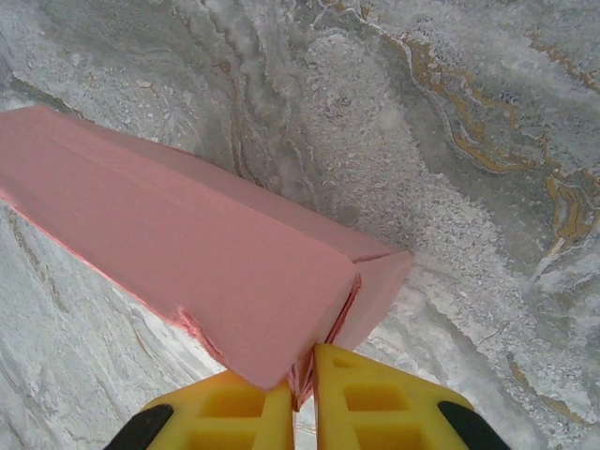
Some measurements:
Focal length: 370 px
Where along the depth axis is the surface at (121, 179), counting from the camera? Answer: 12.5 cm
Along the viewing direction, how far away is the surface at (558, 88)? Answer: 15.9 cm
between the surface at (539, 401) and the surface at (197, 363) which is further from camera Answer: The surface at (197, 363)
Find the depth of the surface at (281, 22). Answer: 21.6 cm
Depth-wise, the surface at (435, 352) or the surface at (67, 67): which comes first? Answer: The surface at (435, 352)
